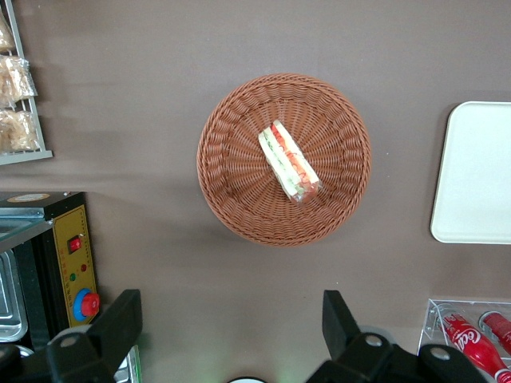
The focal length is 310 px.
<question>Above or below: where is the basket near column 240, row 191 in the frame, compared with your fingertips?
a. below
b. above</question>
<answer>b</answer>
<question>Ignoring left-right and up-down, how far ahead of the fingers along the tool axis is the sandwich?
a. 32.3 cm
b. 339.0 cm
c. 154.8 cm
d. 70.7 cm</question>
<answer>a</answer>
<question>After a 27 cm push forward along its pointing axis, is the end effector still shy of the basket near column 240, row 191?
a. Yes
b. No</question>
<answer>a</answer>
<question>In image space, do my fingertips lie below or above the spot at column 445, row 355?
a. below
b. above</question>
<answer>b</answer>
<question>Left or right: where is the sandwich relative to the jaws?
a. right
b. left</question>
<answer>a</answer>
